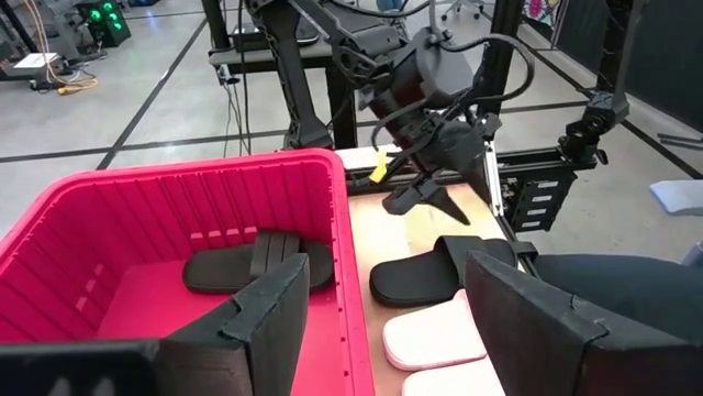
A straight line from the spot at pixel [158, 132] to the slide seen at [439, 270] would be 2.7 m long.
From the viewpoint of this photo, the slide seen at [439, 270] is 0.6 m away.
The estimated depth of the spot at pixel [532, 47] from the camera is 3.7 m.
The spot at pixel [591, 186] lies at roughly 2.0 m from the camera.
